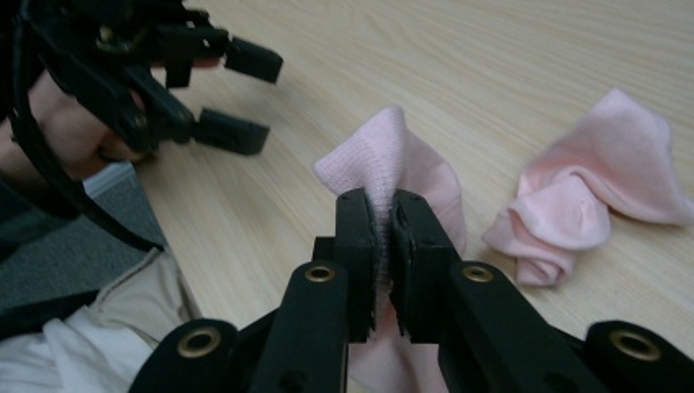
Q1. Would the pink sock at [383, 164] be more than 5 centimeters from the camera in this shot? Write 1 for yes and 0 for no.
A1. 1

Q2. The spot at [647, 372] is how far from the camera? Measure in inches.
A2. 2.0 inches

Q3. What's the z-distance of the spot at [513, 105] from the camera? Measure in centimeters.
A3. 24.7 centimeters

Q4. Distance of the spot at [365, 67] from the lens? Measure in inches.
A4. 11.9 inches

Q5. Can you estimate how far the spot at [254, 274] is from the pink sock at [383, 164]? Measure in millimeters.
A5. 145 millimeters

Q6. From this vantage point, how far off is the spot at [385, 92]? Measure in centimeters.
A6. 28.1 centimeters

